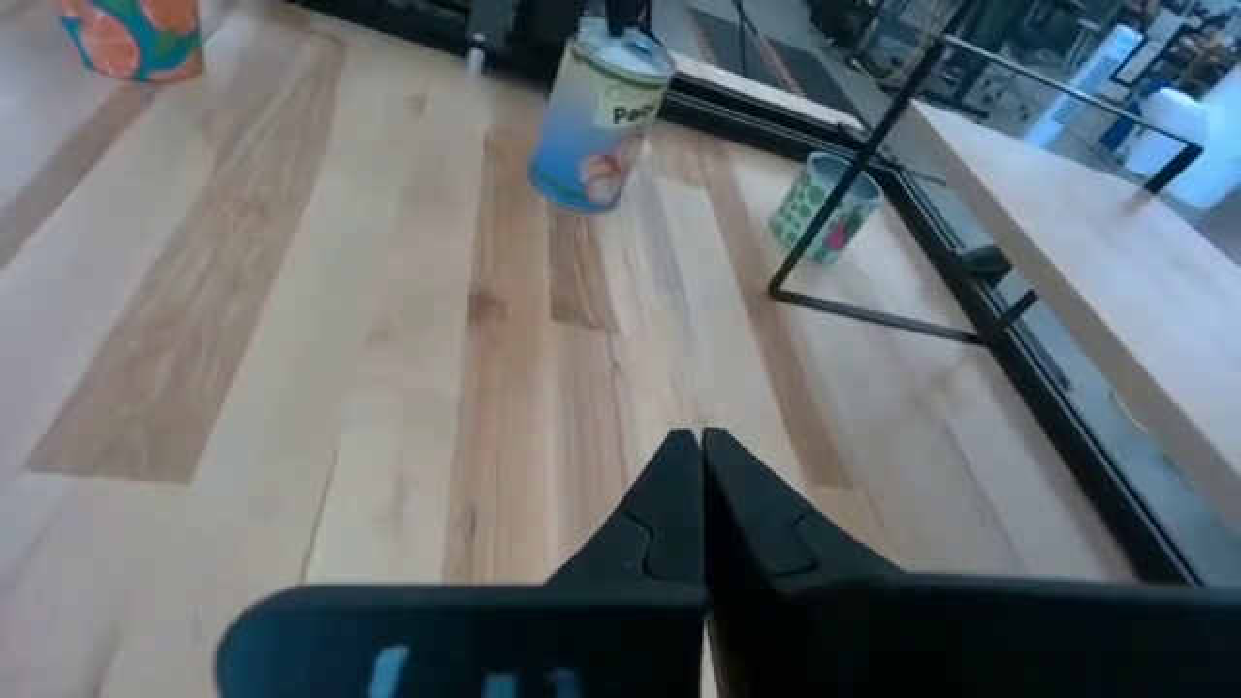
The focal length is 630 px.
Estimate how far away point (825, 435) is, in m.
0.35
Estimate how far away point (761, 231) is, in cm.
48.3
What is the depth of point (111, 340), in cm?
23.6
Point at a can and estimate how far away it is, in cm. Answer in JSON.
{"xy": [617, 68], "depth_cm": 35.1}
